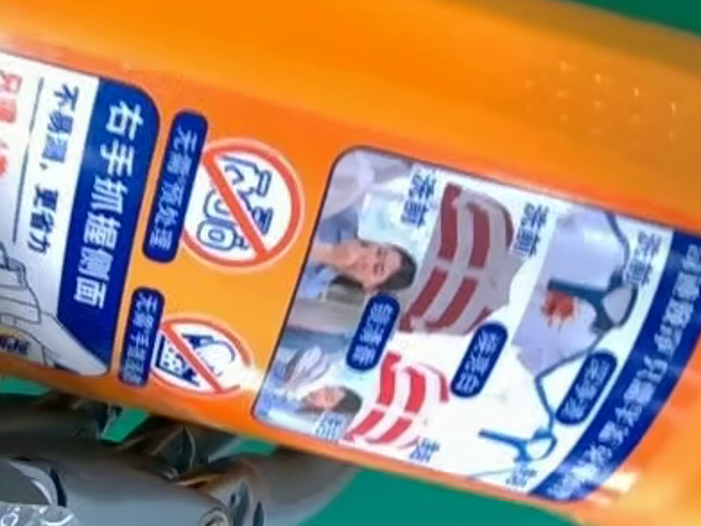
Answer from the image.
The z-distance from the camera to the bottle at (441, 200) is 0.10 m.
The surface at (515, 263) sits 0.10 m from the camera.
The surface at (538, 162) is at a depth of 0.10 m.
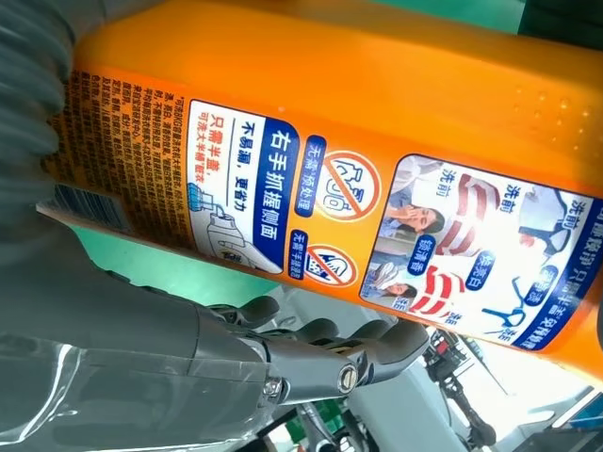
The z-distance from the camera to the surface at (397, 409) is 1.17 m.
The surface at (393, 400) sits 1.18 m from the camera.
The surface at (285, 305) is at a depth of 1.41 m.
